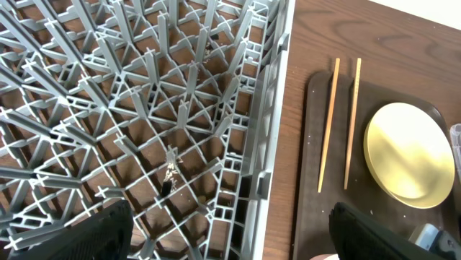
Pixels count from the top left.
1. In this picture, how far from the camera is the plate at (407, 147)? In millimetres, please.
429 millimetres
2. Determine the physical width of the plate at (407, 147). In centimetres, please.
18.1 centimetres
